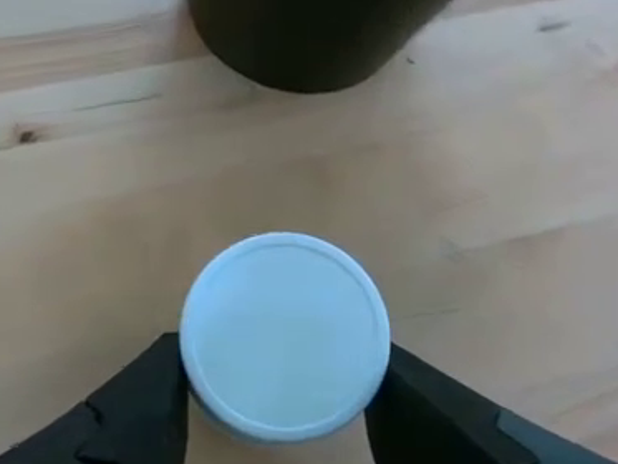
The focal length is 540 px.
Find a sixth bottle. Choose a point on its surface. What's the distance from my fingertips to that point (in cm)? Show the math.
Where the fingertips would meet: at (284, 367), depth ~ 11.0 cm
Sixth bottle: at (284, 335), depth ~ 9.4 cm
Forward = object depth - fingertip depth = 9.4 - 11.0 = -1.6 cm
Right of the fingertips ~ -0.1 cm
Down from the fingertips ~ -0.8 cm
Total distance = sqrt(forward**2 + right**2 + down**2) = sqrt((-1.6)**2 + (-0.1)**2 + (-0.8)**2) = 1.8 cm
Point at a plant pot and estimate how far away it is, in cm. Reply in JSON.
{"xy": [313, 29], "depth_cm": 15.0}
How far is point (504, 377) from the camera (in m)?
0.170
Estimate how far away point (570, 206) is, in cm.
18.9
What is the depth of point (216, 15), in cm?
17.0
